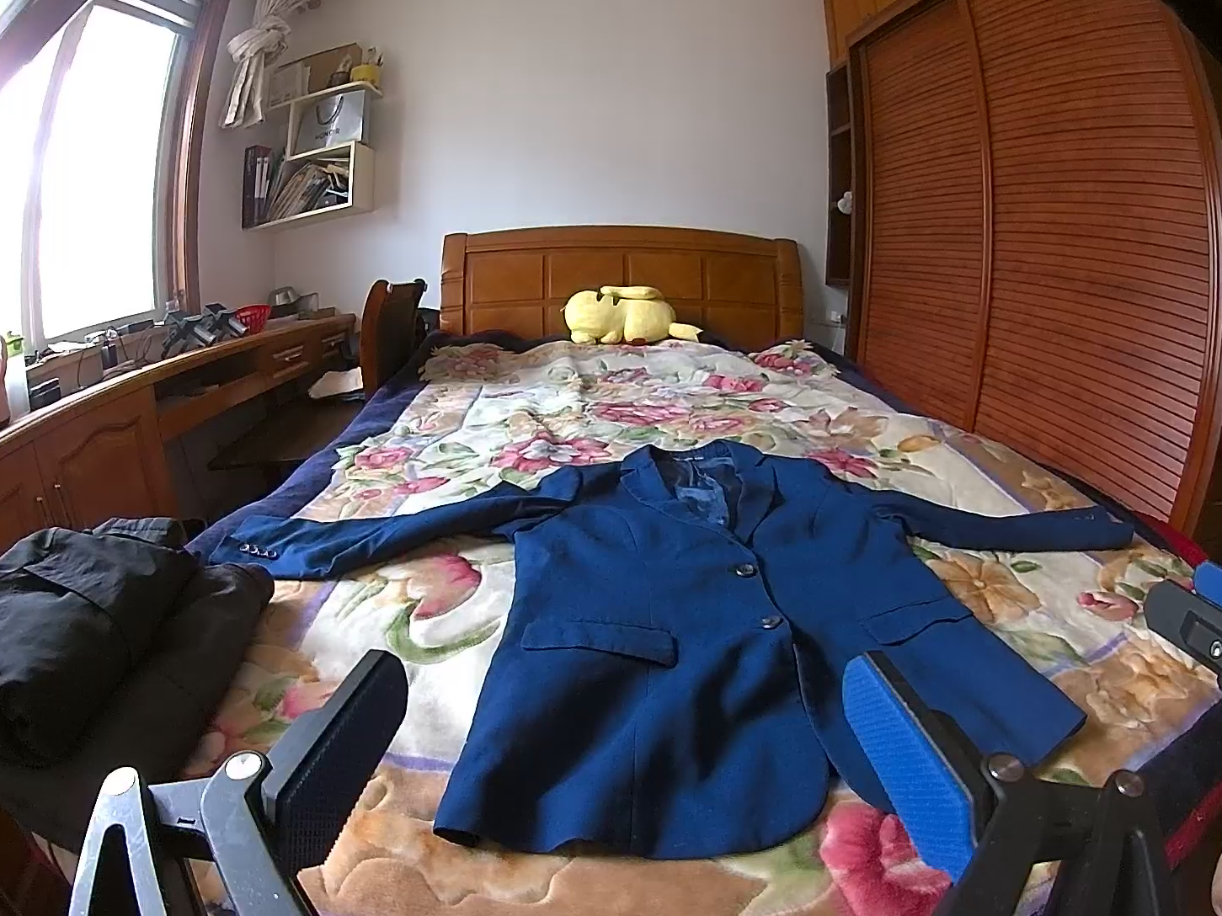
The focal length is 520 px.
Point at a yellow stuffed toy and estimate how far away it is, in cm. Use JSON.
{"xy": [632, 312], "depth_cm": 165.3}
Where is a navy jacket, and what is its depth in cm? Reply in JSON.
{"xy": [698, 598], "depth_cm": 48.5}
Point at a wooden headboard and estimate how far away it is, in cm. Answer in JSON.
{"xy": [735, 285], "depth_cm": 187.2}
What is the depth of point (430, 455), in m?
0.91
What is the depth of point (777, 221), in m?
1.84
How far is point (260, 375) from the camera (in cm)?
126.6
